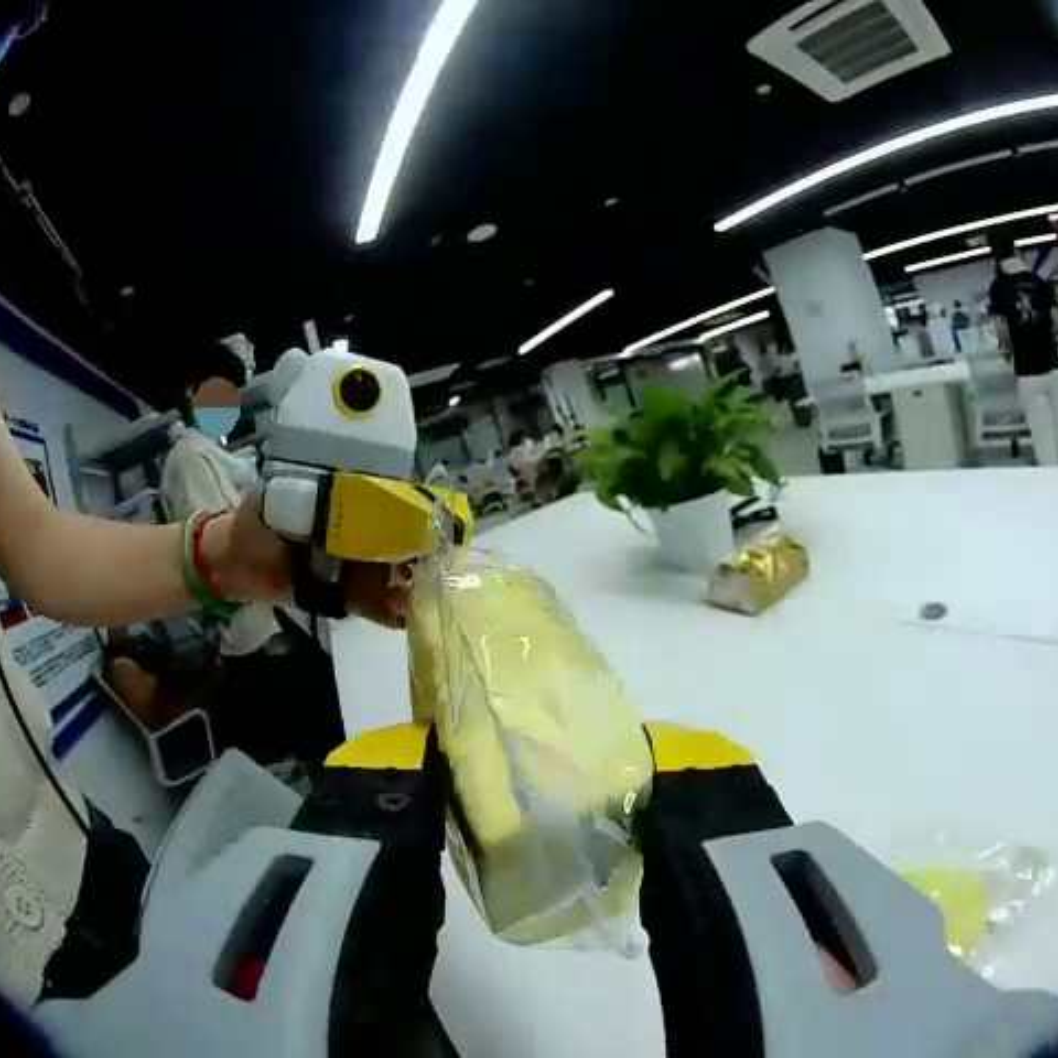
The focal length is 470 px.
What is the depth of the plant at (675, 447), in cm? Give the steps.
Actual span ≈ 18.4 cm
Edges: (668, 389), (682, 500)
Span in pixels = √((682 − 668)² + (500 − 389)²) = 112 px
Depth = focal length × actual span / span in pixels = 470 × 18.4 / 112 = 77.2 cm
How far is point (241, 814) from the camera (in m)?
0.264
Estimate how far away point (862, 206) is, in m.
3.355
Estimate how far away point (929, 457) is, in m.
2.159
